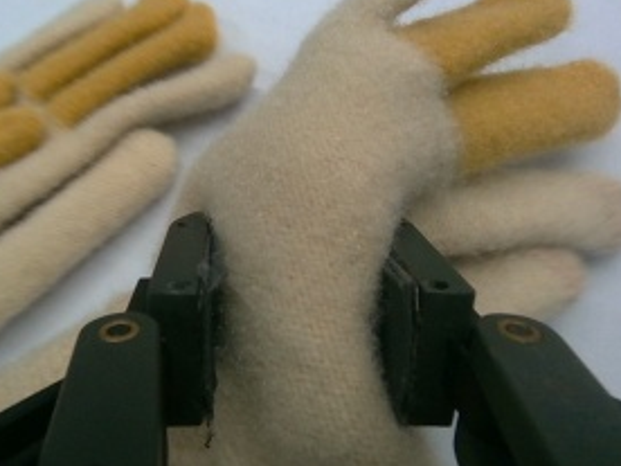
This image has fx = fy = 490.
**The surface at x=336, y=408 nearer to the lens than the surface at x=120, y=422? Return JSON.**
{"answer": false}

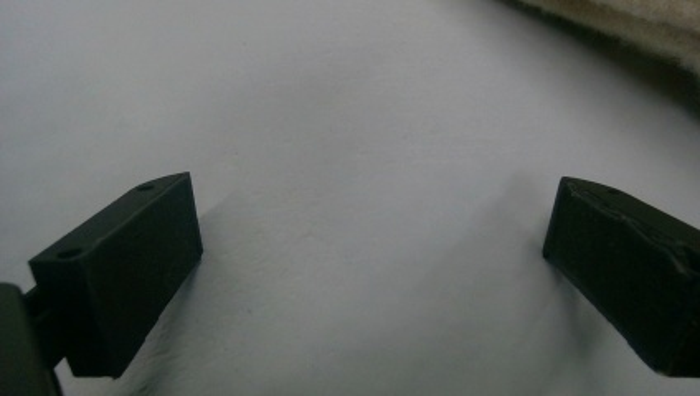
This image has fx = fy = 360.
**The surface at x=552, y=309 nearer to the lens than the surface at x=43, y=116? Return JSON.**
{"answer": true}

